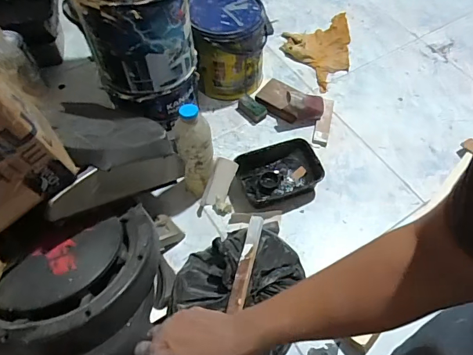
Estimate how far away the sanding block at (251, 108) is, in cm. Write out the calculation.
Opposite edges: (239, 99), (263, 120)
Real size: about 7.7 cm
Size in pixels = sqrt((263 - 239)^2 + (120 - 99)^2) = 32 px
Focal length: about 400 px
Depth = focal length * real size / size in pixels = 400 * 7.7 / 32 = 96.2 cm
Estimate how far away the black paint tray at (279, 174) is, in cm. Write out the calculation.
Opposite edges: (241, 187), (319, 159)
Real size: about 17.4 cm
Size in pixels = sqrt((319 - 241)^2 + (187 - 159)^2) = 83 px
Depth = focal length * real size / size in pixels = 400 * 17.4 / 83 = 83.9 cm
